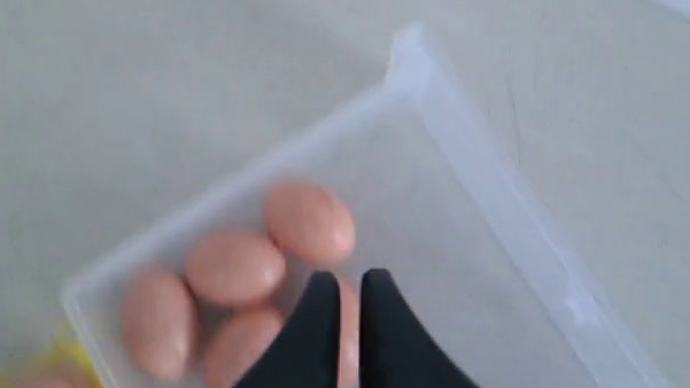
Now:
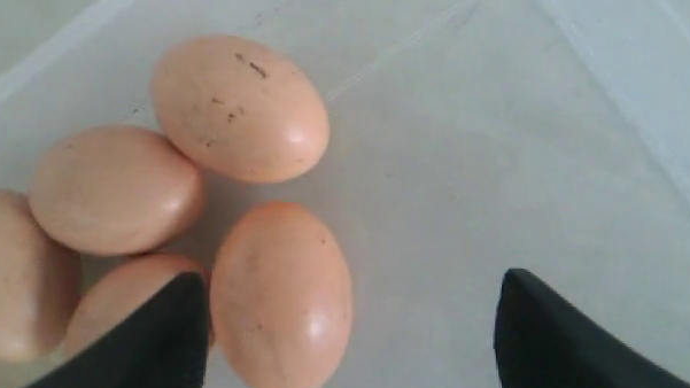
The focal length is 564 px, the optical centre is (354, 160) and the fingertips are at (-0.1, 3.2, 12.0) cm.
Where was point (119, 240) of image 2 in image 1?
[240, 296]
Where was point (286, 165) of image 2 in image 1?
[332, 253]
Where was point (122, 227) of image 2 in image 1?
[241, 288]
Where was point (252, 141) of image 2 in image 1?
[316, 239]
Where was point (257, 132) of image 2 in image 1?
[320, 234]
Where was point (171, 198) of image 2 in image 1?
[271, 271]
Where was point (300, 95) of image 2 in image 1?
[341, 216]
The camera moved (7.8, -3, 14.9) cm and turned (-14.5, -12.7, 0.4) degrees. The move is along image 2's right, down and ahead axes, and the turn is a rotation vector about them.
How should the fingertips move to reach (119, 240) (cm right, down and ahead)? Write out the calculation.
Same point in image 1: (240, 296)
Lens distortion: small
Corrected for the turn = (240, 296) rotated by (14.5, 12.7, -0.4) degrees = (369, 149)
Shift in x = 369 − 119 = 250 px
Pixels from centre = 369 − 354 = 15 px
Depth = (focal length × move right − pixels from centre × move ahead) ÷ shift = (564 × 7.8 − 15 × 14.9) ÷ 250 = (4399.2 − 223.5) ÷ 250 = 4175.7 ÷ 250 = 16.7 cm
Right of the camera = (x − centre x) × depth ÷ focal length = (119 − 354) × 16.7 ÷ 564 = -7.0 cm
Down from the camera = (y − centre y) × depth ÷ focal length = (240 − 160) × 16.7 ÷ 564 = 2.4 cm
Offset = (right, down, depth) − fingertips = (-7.0, 2.4, 16.7) − (-0.1, 3.2, 12.0) = (-6.9, -0.8, 4.7) cm
If I closed now, would that point be between the fingertips? no
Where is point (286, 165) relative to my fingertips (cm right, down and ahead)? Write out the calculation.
Same point in image 1: (332, 253)
Lens distortion: small
Corrected for the turn = (332, 253) rotated by (14.5, 12.7, -0.4) degrees = (459, 109)
Shift in x = 459 − 286 = 173 px
Pixels from centre = 459 − 354 = 105 px
Depth = (focal length × move right − pixels from centre × move ahead) ÷ shift = (564 × 7.8 − 105 × 14.9) ÷ 173 = (4399.2 − 1564.5) ÷ 173 = 2834.7 ÷ 173 = 16.4 cm
Right of the camera = (x − centre x) × depth ÷ focal length = (286 − 354) × 16.4 ÷ 564 = -2.0 cm
Down from the camera = (y − centre y) × depth ÷ focal length = (165 − 160) × 16.4 ÷ 564 = 0.1 cm
Offset = (right, down, depth) − fingertips = (-2.0, 0.1, 16.4) − (-0.1, 3.2, 12.0) = (-1.9, -3.1, 4.4) cm
If I closed now, would that point be between the fingertips? no
